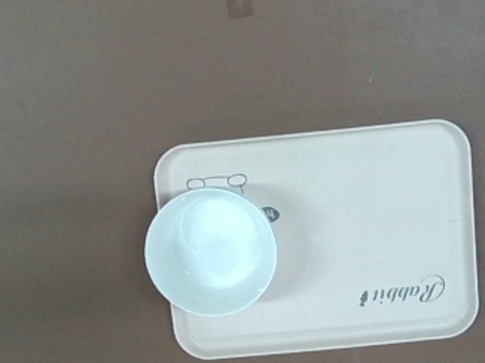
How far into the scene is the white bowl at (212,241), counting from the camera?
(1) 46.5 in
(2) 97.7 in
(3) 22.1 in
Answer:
(3)
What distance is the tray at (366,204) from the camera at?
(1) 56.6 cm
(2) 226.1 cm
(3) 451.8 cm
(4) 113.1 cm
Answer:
(1)
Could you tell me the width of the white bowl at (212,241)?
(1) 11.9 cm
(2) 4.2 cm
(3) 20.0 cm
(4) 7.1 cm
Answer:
(1)
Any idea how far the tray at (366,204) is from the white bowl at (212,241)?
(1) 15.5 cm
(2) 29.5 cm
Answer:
(1)
